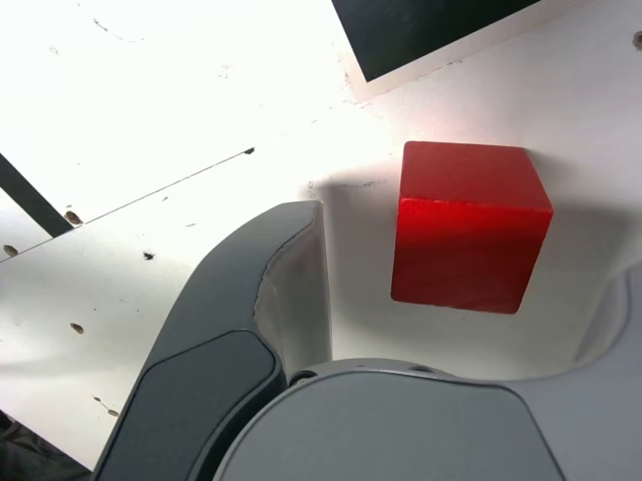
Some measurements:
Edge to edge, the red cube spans four centimetres.
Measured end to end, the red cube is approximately five centimetres.
